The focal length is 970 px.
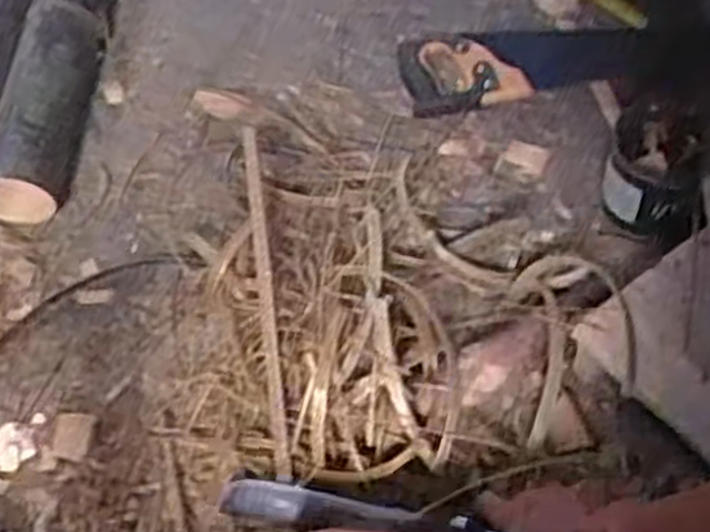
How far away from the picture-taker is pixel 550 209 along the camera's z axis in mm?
1045

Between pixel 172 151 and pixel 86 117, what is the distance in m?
0.109

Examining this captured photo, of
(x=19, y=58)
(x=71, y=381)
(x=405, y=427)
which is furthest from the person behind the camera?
(x=19, y=58)

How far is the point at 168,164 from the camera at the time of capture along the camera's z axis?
3.644ft

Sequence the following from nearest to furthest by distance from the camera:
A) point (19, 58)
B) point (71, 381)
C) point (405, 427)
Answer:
point (405, 427) → point (71, 381) → point (19, 58)

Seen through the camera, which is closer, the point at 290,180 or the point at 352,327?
the point at 352,327

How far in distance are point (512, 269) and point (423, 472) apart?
0.240 meters

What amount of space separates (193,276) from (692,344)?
501mm

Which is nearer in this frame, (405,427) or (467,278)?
(405,427)

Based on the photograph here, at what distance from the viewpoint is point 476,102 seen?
1107 mm

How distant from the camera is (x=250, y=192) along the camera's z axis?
1.019 metres

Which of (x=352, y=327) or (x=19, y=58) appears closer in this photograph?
(x=352, y=327)

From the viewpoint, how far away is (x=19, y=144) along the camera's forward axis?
1064 mm

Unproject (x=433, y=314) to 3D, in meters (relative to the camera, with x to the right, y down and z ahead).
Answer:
(0.077, 0.048, 0.957)

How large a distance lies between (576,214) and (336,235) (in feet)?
0.843

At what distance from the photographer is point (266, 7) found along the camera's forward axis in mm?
1196

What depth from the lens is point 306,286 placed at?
96.8 cm

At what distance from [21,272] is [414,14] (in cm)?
55.3

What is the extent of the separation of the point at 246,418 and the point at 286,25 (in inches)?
19.86

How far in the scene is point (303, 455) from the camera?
90.8 centimetres

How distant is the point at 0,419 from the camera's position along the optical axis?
97.6 cm

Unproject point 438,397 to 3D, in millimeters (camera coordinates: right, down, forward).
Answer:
(78, 122, 906)

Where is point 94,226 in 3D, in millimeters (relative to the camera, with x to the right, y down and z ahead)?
(-288, -44, 1089)
